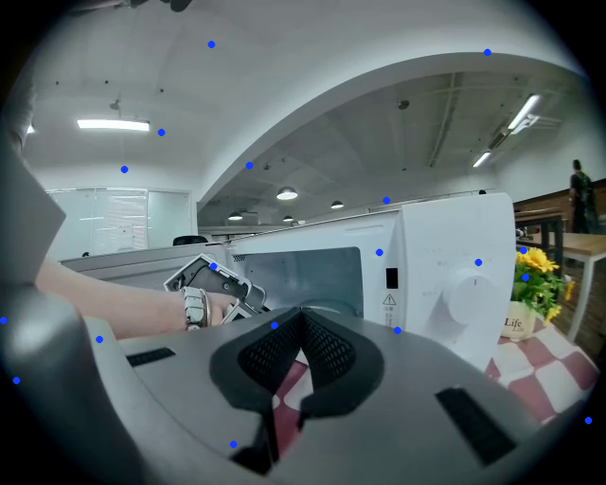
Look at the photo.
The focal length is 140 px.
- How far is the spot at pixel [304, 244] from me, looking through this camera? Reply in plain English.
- The distance between the camera and the spot at pixel [304, 244] comes out to 19 centimetres.
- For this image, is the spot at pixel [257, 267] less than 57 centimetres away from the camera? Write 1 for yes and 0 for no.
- 1
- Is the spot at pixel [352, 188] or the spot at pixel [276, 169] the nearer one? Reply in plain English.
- Of the spot at pixel [352, 188] and the spot at pixel [276, 169], nearest the camera position is the spot at pixel [276, 169].
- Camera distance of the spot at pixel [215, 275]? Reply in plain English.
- The depth of the spot at pixel [215, 275] is 17 centimetres.
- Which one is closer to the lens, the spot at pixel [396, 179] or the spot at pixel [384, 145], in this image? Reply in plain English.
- Between the spot at pixel [396, 179] and the spot at pixel [384, 145], the lens is nearest to the spot at pixel [384, 145].
